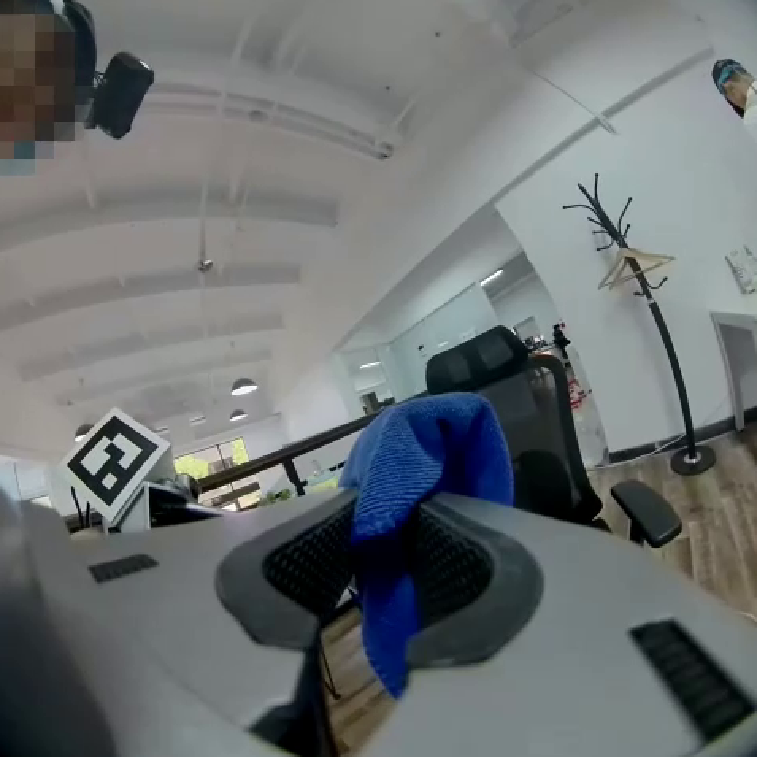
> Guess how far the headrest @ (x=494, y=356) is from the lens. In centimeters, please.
It's about 77.7 cm away.
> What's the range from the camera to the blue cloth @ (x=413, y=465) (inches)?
I'd estimate 3.7 in.
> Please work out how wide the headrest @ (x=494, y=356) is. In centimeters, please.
My estimate is 16.8 cm.
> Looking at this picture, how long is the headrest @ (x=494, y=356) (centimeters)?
Maybe 34.9 cm.
